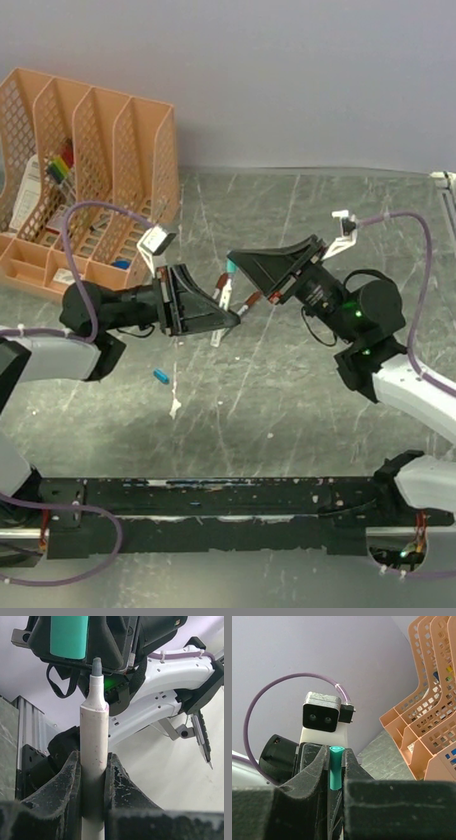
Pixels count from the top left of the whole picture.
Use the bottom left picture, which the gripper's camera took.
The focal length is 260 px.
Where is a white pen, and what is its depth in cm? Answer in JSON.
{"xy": [93, 731], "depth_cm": 10.7}
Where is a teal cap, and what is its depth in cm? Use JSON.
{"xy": [70, 618], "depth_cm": 8.5}
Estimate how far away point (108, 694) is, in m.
0.302
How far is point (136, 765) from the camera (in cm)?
133.2
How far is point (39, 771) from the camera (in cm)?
50.6
